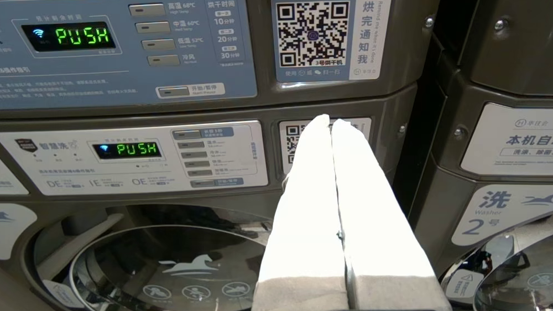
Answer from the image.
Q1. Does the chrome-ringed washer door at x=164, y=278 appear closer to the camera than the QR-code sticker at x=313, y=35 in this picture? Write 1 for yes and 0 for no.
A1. 0

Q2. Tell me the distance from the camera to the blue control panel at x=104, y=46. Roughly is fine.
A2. Maybe 0.31m.

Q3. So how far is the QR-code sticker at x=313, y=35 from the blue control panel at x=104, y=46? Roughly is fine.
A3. Close to 0.18m.

